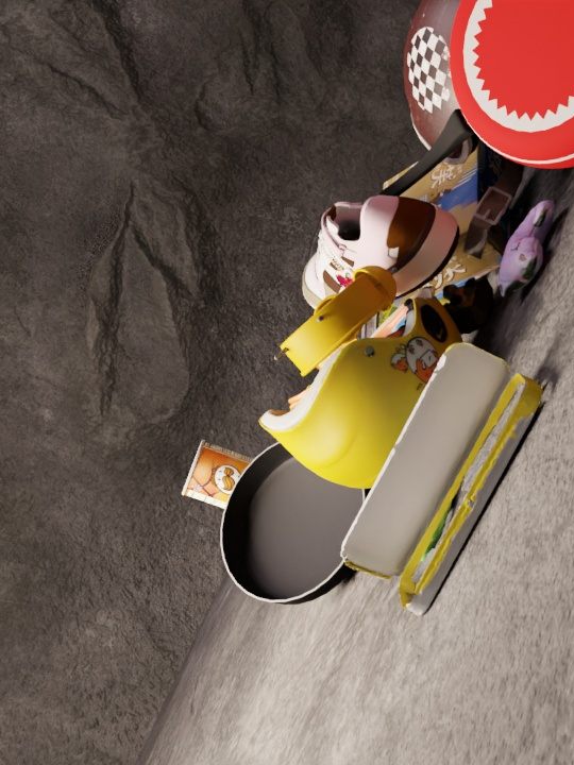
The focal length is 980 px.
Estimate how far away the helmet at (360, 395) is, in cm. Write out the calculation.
Edge pixels: (299, 463), (455, 324)
Physical size ≈ 21.3 cm
Size in pixels = √((455 - 299)² + (463 - 324)²) = 209 px
Depth = focal length × physical size / size in pixels = 980 × 21.3 / 209 = 99.9 cm
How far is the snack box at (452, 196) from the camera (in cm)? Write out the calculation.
Edge pixels: (469, 141), (469, 279)
Physical size ≈ 16.9 cm
Size in pixels = 279 - 141 = 138 px
Depth = focal length × physical size / size in pixels = 980 × 16.9 / 138 = 120.0 cm
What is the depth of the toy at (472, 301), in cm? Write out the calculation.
Edge pixels: (464, 281), (478, 330)
Physical size ≈ 5.5 cm
Size in pixels = √((478 - 464)² + (330 - 281)²) = 51 px
Depth = focal length × physical size / size in pixels = 980 × 5.5 / 51 = 105.7 cm
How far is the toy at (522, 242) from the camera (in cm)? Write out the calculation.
Edge pixels: (541, 200), (512, 292)
Physical size ≈ 9.5 cm
Size in pixels = √((541 - 512)² + (292 - 200)²) = 96 px
Depth = focal length × physical size / size in pixels = 980 × 9.5 / 96 = 97.0 cm
